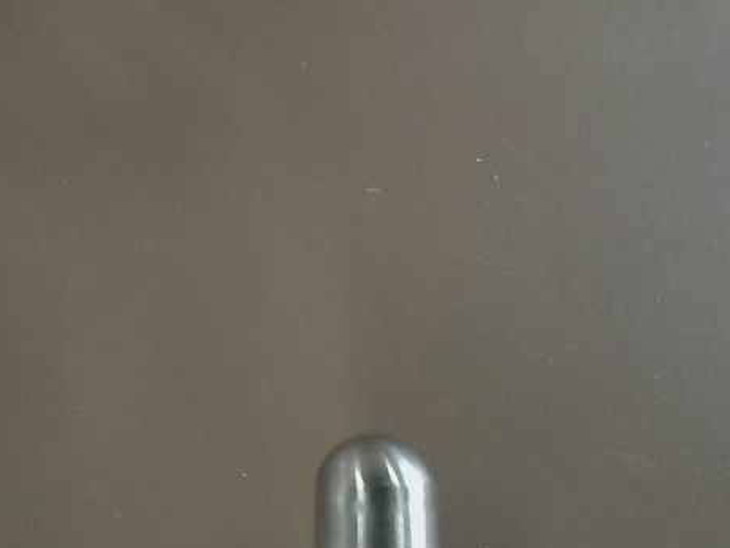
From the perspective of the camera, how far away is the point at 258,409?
0.192 metres

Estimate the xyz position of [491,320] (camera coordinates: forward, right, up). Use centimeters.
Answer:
(20.5, 3.5, -1.3)

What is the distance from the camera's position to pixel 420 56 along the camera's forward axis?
0.713ft

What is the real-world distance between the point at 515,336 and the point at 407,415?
0.037 m

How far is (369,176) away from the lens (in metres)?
0.208

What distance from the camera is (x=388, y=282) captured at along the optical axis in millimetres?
203

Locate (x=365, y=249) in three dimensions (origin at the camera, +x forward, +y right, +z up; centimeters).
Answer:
(20.4, 0.0, 0.7)

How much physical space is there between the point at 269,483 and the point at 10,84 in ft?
0.428

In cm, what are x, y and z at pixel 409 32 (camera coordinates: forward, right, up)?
(21.8, 1.3, 7.1)

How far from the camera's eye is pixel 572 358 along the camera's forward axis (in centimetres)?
20.5

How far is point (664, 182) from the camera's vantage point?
0.719 feet

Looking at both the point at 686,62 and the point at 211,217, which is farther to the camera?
the point at 686,62

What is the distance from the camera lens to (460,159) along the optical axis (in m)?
0.213

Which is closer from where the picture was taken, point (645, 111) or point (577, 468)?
point (577, 468)

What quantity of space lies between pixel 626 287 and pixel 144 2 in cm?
15.9

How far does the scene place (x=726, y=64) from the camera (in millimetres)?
229

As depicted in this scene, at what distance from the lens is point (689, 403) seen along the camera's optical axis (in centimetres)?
20.7

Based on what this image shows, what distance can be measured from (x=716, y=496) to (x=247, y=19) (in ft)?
0.610

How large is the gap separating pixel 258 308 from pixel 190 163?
4.5cm

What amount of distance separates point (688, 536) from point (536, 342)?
6.5 centimetres

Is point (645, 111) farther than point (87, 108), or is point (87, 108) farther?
point (645, 111)
